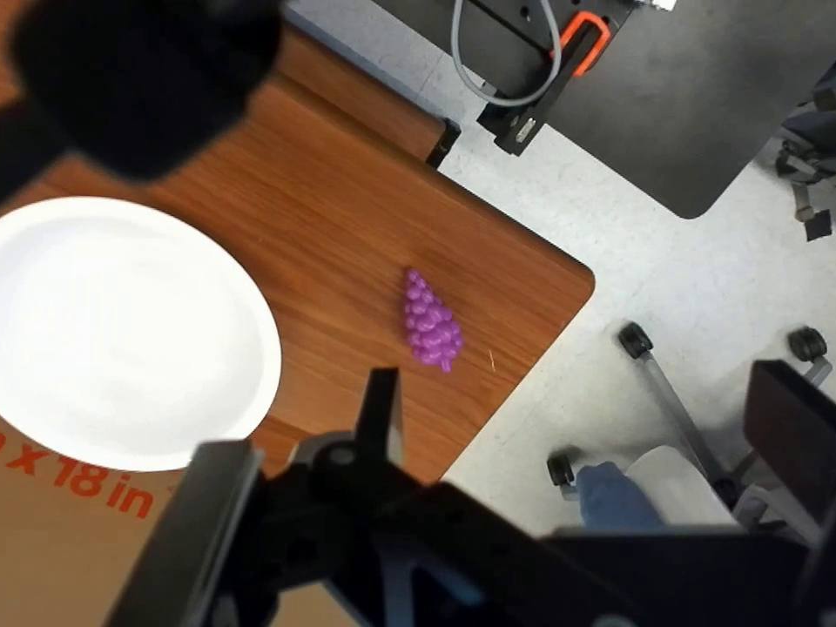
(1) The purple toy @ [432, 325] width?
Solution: 1.4 in
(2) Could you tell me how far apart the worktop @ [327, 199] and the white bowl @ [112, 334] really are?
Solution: 7.8 in
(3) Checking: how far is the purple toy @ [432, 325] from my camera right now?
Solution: 18.7 in
